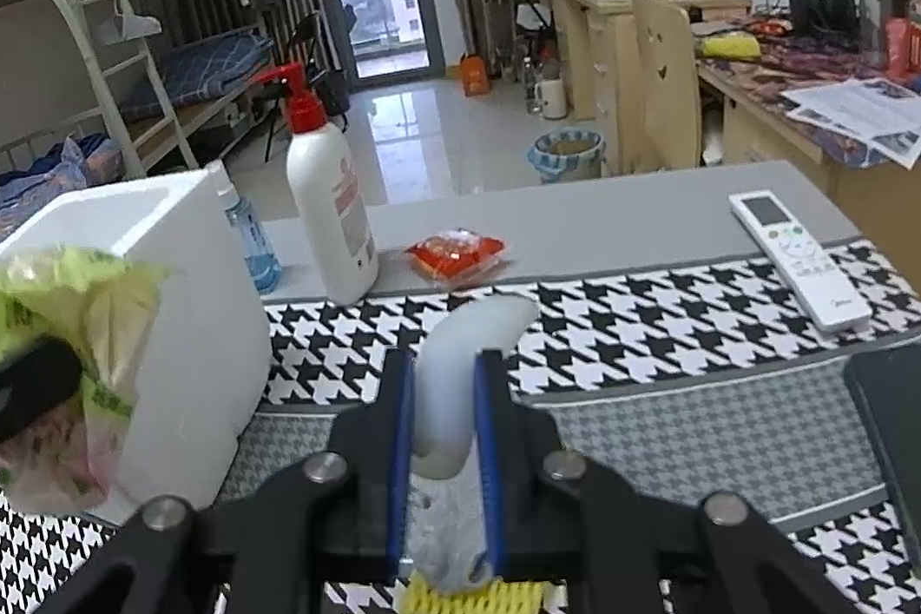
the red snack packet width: 3 inches.
